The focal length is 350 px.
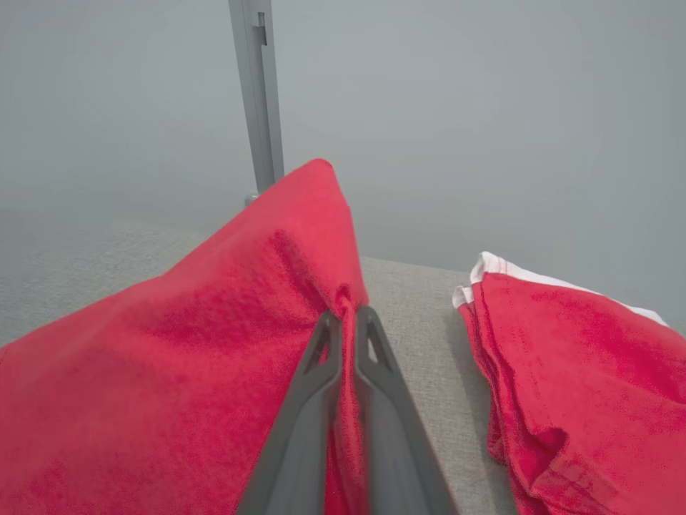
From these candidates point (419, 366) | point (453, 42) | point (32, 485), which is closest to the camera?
point (32, 485)

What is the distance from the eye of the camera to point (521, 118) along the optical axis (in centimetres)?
45.6

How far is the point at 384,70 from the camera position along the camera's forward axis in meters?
0.463

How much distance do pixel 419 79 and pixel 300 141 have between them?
0.616ft

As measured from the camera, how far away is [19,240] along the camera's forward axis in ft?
1.018

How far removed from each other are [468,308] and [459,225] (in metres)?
0.364

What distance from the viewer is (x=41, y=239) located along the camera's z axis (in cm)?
31.4

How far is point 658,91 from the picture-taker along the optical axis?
1.315 feet

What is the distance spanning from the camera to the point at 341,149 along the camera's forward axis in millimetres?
538

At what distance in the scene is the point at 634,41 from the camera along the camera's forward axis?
38.2cm

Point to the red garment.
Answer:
(170, 357)

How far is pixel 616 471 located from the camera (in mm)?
136

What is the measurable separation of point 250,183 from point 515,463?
0.570 meters

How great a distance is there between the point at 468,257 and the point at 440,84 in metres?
0.270

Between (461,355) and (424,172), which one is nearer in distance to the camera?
(461,355)

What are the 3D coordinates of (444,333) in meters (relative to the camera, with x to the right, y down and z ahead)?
(0.071, 0.054, 0.246)

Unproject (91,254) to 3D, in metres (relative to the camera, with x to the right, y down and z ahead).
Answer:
(-0.216, -0.003, 0.298)

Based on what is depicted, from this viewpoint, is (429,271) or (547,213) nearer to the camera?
(429,271)
